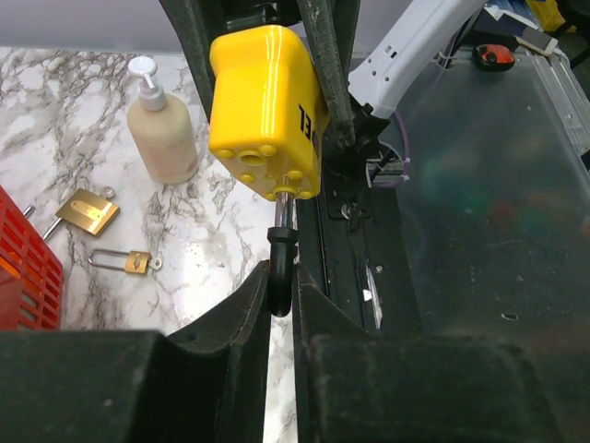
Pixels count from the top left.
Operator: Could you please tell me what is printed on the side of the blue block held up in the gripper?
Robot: The block is actually yellow rather than blue, and it has black lettering on its side that is only partly visible.
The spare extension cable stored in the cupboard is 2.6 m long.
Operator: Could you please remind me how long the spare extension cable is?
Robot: It is 2.6 m long.
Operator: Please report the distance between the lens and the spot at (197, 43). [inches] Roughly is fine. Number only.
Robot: 4
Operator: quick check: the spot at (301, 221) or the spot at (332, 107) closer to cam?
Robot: spot at (332, 107)
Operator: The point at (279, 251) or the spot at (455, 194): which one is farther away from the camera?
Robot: spot at (455, 194)
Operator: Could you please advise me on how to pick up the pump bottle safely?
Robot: Please grip it gently around the middle of its body and keep it upright, without pressing the pump.
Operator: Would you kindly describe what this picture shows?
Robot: A robot's dark gripper is in the foreground while another arm holds up a yellow block with a metal and black rod, above a marble-patterned surface with a pump bottle, two brass-coloured padlocks and part of a red basket.
